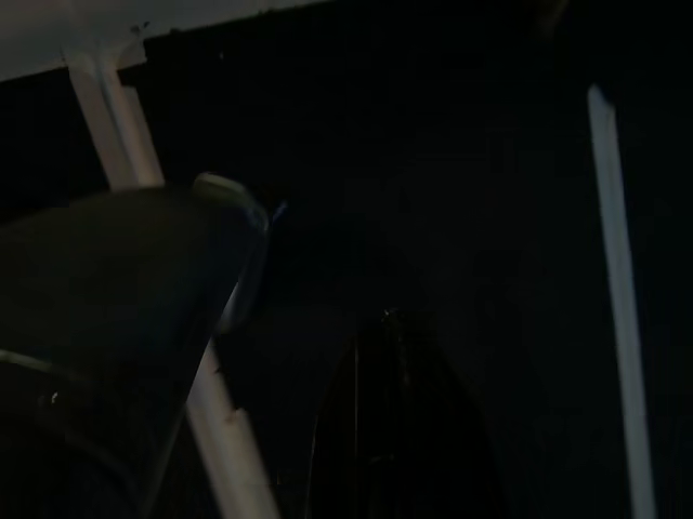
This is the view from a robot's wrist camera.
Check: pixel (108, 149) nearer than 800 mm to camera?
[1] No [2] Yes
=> [2]
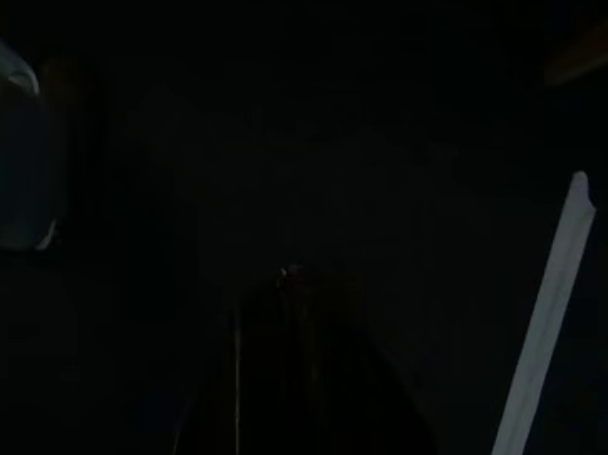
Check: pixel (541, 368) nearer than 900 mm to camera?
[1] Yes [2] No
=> [1]
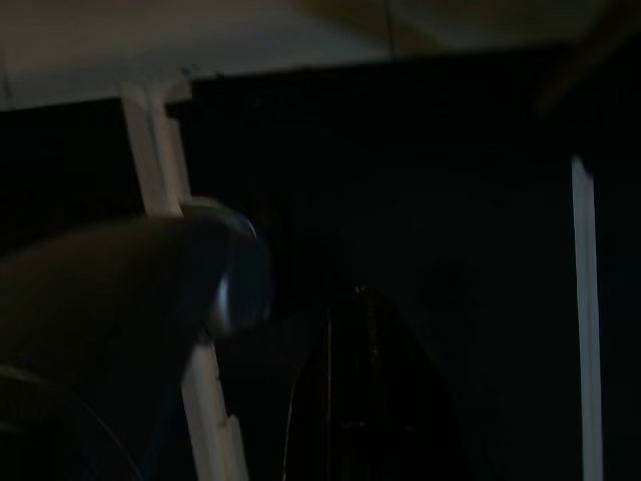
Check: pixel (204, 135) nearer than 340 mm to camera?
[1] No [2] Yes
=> [1]
